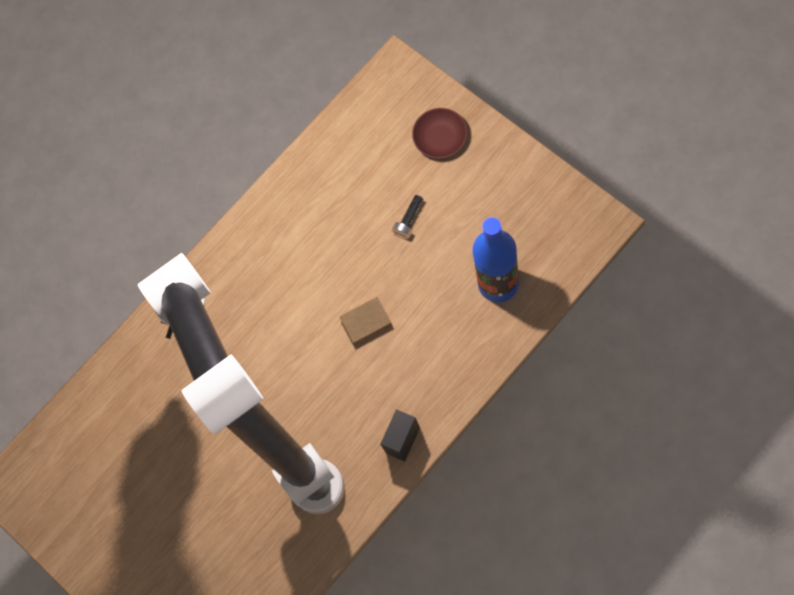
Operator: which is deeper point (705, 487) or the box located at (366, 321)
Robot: Point (705, 487).
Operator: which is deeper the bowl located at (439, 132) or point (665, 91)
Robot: Point (665, 91).
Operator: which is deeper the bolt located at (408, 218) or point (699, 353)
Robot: Point (699, 353).
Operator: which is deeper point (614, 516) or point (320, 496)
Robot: Point (614, 516).
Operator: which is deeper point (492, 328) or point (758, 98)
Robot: Point (758, 98).
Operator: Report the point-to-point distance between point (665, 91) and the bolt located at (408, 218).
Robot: 4.0 feet.
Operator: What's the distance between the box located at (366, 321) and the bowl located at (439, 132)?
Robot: 1.3 feet.
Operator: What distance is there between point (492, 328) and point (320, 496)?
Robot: 1.4 feet.
